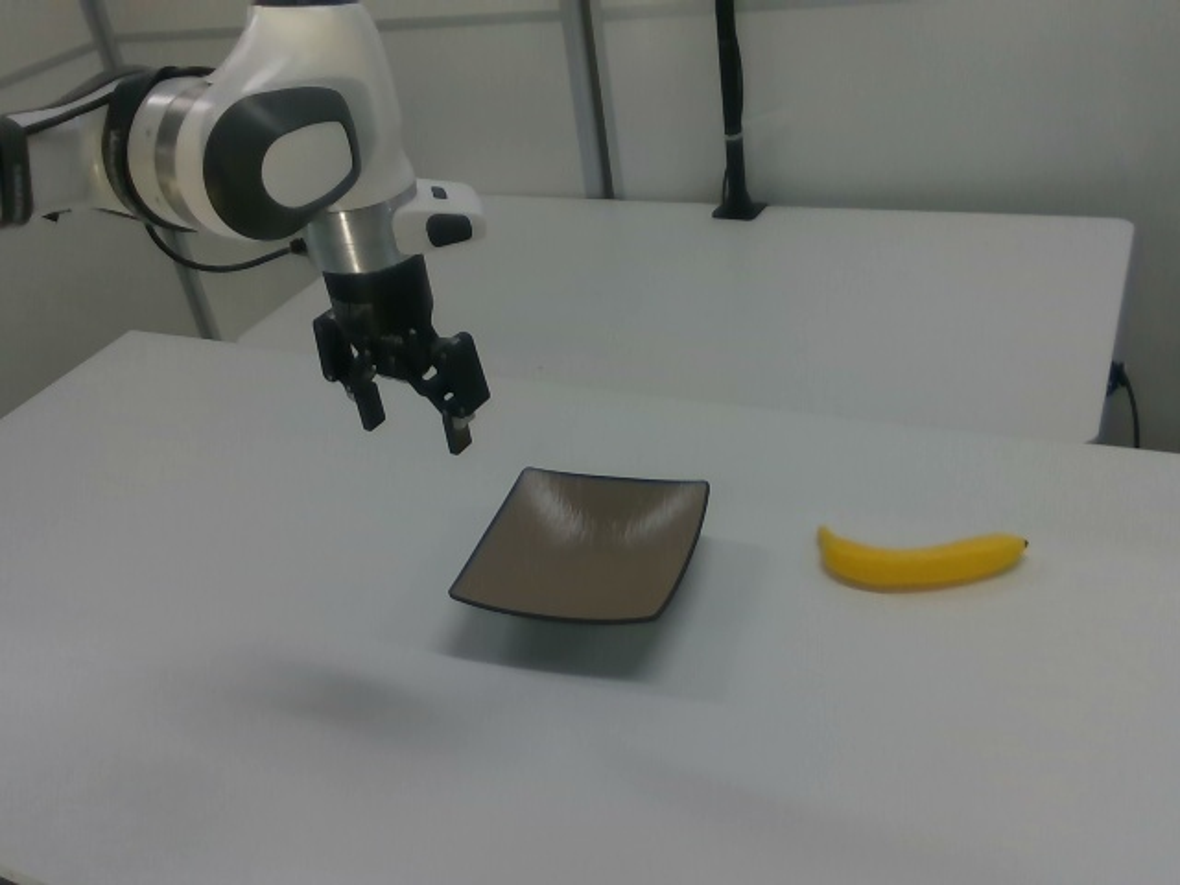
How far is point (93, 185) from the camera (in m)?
0.71
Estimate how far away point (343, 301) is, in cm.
81.4
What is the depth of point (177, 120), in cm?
67.1
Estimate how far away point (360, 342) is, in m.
0.87
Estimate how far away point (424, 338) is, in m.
0.84
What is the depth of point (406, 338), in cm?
84.1
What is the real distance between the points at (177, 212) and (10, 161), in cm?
9.6
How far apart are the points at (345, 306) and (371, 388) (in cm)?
12.2
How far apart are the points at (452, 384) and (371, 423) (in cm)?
12.6
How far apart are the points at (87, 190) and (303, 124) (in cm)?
15.4
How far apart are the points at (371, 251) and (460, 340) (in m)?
0.10
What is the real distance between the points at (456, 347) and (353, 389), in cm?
12.8
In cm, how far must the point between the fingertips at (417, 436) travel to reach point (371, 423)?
4.5
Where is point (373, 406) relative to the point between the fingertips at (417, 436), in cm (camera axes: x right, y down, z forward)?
-3.9, -2.5, 1.2
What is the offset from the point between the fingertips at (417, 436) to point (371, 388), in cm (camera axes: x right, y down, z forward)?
-3.9, -4.0, 0.5
